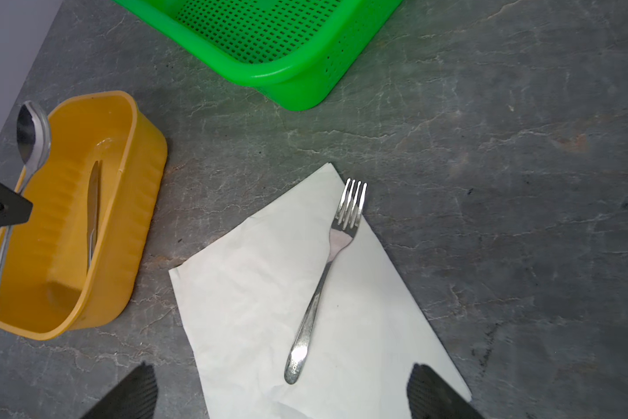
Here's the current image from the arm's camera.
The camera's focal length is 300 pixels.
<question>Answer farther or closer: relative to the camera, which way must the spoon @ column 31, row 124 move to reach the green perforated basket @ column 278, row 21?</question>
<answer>farther</answer>
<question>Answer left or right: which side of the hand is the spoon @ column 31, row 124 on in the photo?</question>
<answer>left</answer>
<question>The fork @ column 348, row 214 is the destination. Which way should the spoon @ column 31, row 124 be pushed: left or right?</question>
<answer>right</answer>
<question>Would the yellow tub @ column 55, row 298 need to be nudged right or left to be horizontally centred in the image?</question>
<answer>right</answer>
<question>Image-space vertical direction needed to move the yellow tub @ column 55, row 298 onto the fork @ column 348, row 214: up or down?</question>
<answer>up</answer>
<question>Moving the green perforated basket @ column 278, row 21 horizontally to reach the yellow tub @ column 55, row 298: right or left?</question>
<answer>left</answer>
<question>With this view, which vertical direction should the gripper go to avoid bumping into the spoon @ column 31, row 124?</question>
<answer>down</answer>
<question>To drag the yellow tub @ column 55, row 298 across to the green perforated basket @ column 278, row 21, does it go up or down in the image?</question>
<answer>up</answer>
